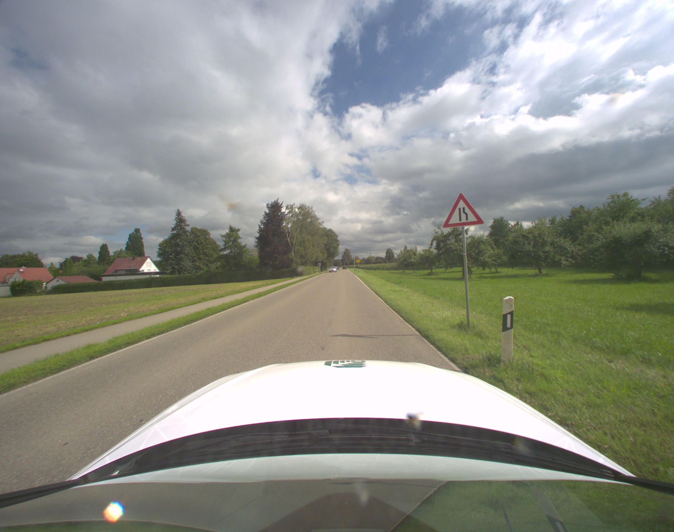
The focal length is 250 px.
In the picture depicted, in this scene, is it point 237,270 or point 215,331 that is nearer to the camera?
point 215,331

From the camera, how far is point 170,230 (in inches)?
3005

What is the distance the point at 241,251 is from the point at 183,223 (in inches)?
966

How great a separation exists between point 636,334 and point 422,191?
4.78 metres

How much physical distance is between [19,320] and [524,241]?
1833 inches

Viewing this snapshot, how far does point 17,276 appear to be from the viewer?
7894cm

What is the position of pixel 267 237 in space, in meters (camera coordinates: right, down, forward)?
(-18.63, -6.76, 63.19)

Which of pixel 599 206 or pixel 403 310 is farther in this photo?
pixel 599 206

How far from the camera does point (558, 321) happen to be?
5973 millimetres

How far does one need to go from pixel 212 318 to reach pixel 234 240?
68473mm

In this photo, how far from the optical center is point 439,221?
19.6ft

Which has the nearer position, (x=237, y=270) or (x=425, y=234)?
(x=425, y=234)

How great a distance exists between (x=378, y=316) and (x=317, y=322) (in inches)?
72.6

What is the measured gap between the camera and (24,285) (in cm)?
7498

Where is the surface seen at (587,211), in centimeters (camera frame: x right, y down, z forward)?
(4565, -971, 4684)

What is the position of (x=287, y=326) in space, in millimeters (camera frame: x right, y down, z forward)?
(-1349, 1530, 6344)

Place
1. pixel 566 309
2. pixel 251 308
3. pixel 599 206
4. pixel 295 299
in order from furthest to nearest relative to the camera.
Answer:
pixel 599 206 → pixel 295 299 → pixel 251 308 → pixel 566 309

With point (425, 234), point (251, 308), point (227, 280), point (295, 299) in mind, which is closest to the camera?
point (425, 234)

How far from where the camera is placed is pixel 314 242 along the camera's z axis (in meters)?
77.8

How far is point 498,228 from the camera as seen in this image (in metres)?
76.8

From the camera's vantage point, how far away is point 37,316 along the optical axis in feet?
63.4

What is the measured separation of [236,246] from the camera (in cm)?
6854

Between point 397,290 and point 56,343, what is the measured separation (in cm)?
1414
